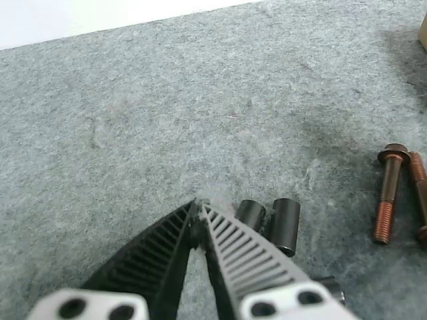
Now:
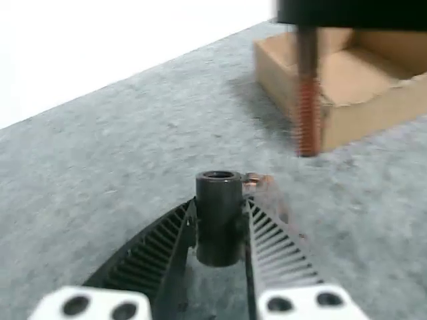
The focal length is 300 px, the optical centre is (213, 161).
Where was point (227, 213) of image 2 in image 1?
moved
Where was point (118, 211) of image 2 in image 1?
[234, 139]
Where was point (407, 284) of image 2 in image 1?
out of view
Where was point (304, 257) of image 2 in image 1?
on the gripper
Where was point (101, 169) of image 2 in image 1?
[221, 92]
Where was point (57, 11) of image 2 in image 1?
out of view
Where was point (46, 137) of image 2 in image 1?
[171, 46]
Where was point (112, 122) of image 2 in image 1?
[238, 46]
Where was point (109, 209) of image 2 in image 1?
[225, 135]
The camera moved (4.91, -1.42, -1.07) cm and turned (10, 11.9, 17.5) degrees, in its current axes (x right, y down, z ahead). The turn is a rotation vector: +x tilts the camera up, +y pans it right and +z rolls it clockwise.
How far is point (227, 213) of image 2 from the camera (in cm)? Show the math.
Match in image 1: it moved, so can't triangulate
Estimated depth ≈ 12.6 cm
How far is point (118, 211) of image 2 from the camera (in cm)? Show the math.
Match in image 1: (234, 139)
Lens distortion: small
Without the rotation = (234, 139) rotated by (-10, -11.9, -17.5) degrees = (173, 195)
Shift in x = 173 - 118 = 55 px
Pixels from centre = 173 - 213 = -40 px
Depth = (focal length · move right - pixels from centre · move ahead) / shift = (300 · 4.91 - (-40) · (-1.07)) / 55 = (1473 - 42.8) / 55 = 1430.2 / 55 = 26.0 cm
